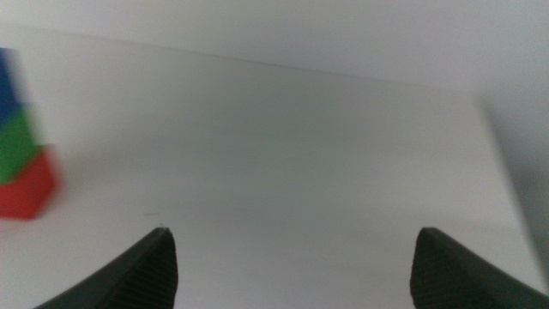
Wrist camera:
Q: Does the end effector have to travel left to line up with the red cube at (26, 193)? Yes or no?
A: Yes
Q: Does the end effector have to travel left to line up with the green cube at (18, 146)? Yes or no?
A: Yes
Q: How far in front of the tool tip does the green cube at (18, 146) sit along the tool axis, ignoring sideways offset, in cm?
A: 19.4 cm.
